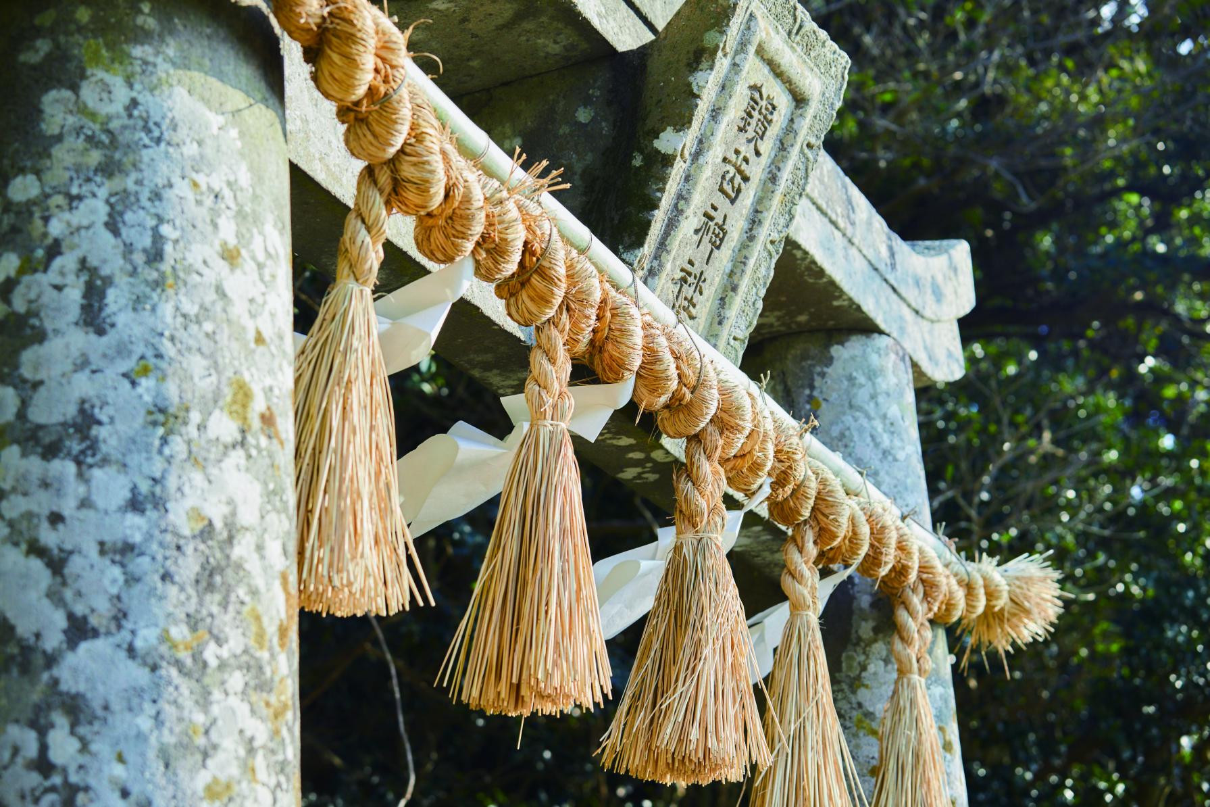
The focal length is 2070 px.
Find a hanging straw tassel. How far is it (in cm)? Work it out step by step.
Location: (538, 555)
Opposite edges: (526, 712), (548, 225)
Size in the image = √((548 − 526)² + (712 − 225)²) = 487 px
True size ≈ 50.2 cm
Depth = focal length × true size / size in the image = 2070 × 50.2 / 487 = 213.4 cm
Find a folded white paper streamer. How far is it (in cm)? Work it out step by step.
Location: (486, 457)
Opposite edges: (400, 503), (633, 380)
Size in the image = √((633 − 400)² + (503 − 380)²) = 263 px
True size ≈ 30.1 cm
Depth = focal length × true size / size in the image = 2070 × 30.1 / 263 = 236.9 cm
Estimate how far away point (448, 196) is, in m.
2.08
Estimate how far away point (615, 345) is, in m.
2.36
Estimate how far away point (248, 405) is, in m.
1.78
